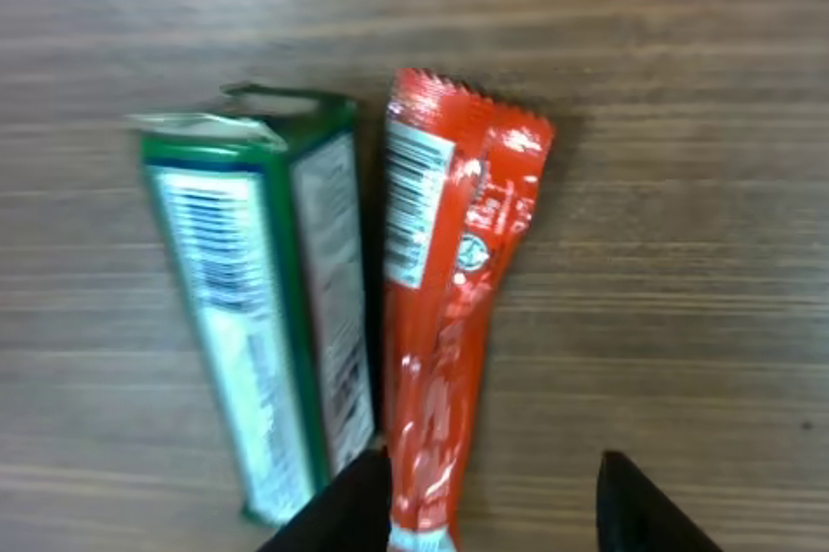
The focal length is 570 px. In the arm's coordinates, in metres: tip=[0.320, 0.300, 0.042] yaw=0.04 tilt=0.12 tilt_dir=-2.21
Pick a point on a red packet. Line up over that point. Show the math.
Red packet: at (448, 305)
Where the gripper would land: (510, 303)
Offset right in the image ≈ -0.014 m
Offset up in the image ≈ 0.008 m
Image right, in the arm's axes = (cos(yaw), sin(yaw)) = (cos(0.04), sin(0.04)) = (0.999, 0.040)
Image up, in the arm's axes = (-sin(yaw), cos(yaw)) = (-0.040, 0.999)
Move = offset right × image right + offset up × image up = -0.014 × (0.999, 0.040) + 0.008 × (-0.040, 0.999) = (-0.014, 0.007) m
Target = tip + move = (0.320, 0.300) + (-0.014, 0.007) = (0.306, 0.307) m
Length of the move = √((-0.014)² + 0.007²) = 0.016 m
Lined up already (within 0.02 m)? 0.016 < 0.02, so yes
